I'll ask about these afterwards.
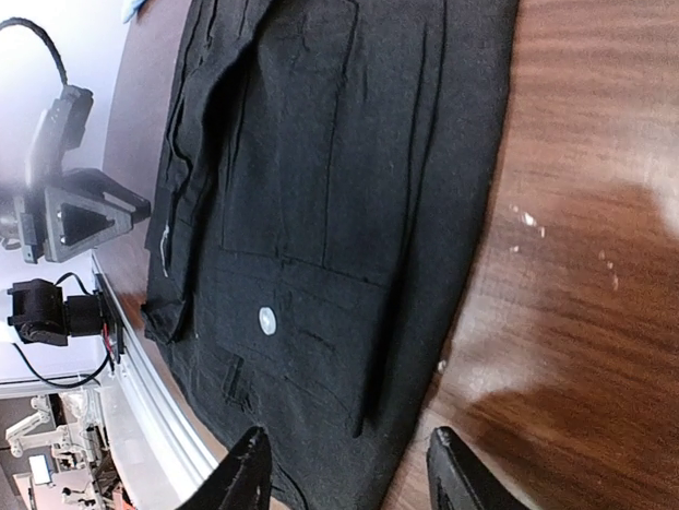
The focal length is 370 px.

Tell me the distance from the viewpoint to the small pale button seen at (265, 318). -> 153 mm
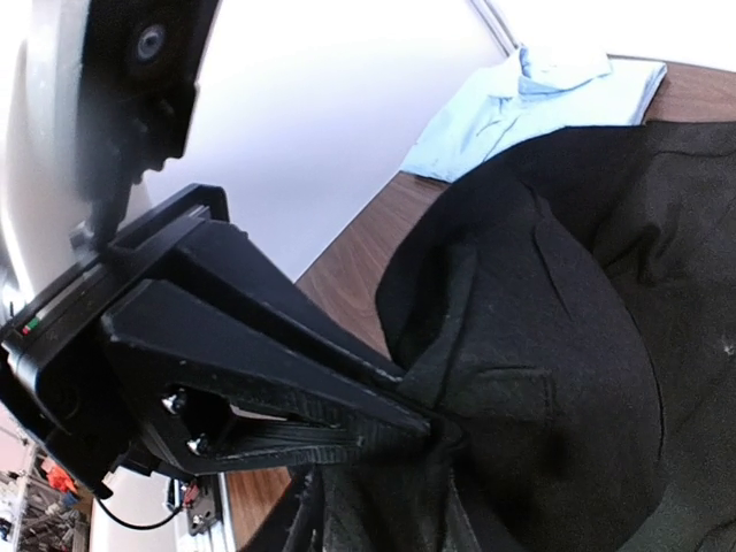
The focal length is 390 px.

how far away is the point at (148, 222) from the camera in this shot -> 106 mm
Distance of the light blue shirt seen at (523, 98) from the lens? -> 377 mm
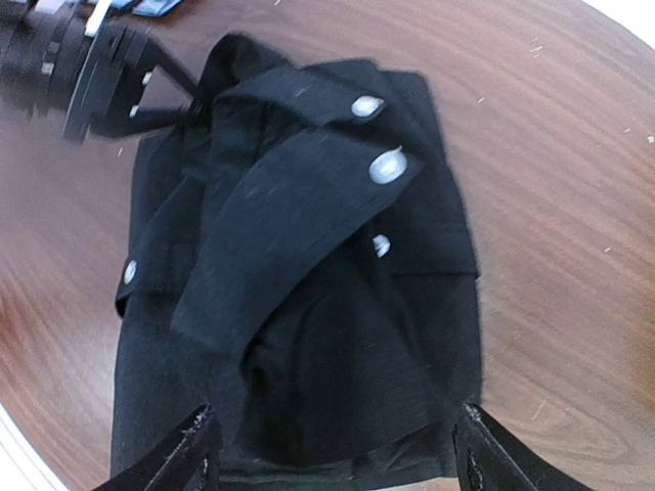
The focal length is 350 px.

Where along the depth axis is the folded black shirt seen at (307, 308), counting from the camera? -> 157 mm
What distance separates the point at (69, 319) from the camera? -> 223 mm
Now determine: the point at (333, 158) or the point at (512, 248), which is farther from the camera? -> The point at (512, 248)
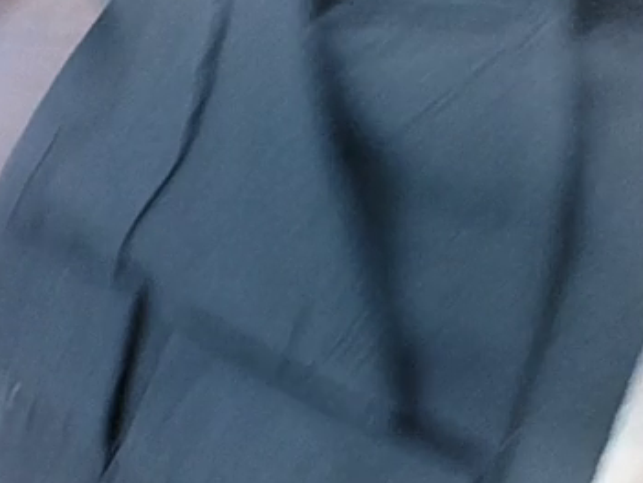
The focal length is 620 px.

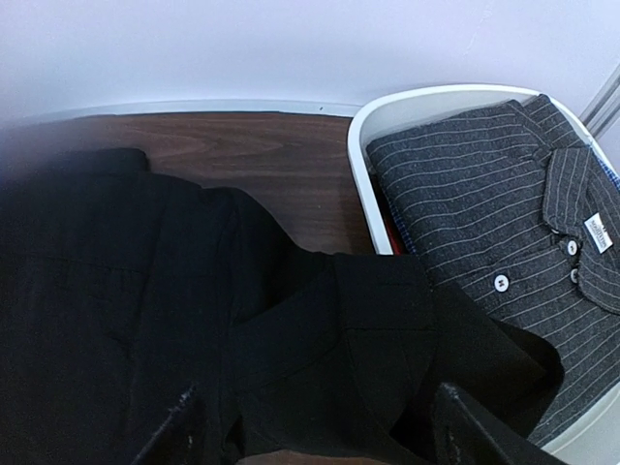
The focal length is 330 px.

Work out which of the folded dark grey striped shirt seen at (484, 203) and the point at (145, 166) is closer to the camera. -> The folded dark grey striped shirt seen at (484, 203)
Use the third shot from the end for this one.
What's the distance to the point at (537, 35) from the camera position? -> 246 mm
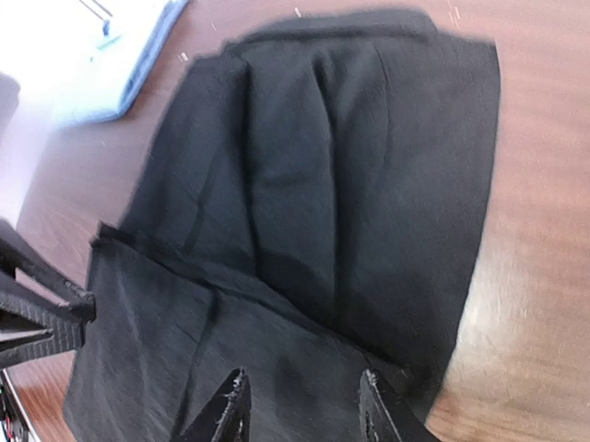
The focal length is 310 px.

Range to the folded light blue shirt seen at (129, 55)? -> 322 mm
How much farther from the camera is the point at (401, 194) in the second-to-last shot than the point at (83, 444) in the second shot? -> 156 mm
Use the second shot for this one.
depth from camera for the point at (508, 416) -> 92 mm
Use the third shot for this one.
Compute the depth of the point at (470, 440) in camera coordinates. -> 81 mm
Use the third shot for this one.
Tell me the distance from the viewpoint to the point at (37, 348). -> 220 mm
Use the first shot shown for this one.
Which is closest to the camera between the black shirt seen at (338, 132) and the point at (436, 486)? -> The point at (436, 486)
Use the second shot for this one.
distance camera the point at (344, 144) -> 531 mm
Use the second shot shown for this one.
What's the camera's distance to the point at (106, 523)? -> 560 mm
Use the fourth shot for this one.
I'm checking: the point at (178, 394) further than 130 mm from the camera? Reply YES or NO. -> YES
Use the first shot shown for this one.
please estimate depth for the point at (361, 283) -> 111 mm
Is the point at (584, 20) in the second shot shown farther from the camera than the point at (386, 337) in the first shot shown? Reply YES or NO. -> YES
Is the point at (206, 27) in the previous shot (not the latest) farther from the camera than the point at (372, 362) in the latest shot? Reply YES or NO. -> YES
